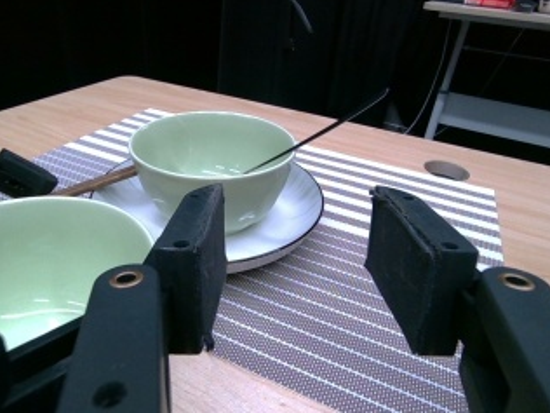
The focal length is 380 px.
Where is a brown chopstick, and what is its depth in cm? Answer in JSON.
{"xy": [117, 175], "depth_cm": 31.1}
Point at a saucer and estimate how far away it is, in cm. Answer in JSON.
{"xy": [295, 222], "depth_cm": 30.5}
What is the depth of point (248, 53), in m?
1.529
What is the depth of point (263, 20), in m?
1.443
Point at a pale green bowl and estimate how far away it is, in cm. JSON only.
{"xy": [195, 148], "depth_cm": 33.3}
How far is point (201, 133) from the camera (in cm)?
33.1
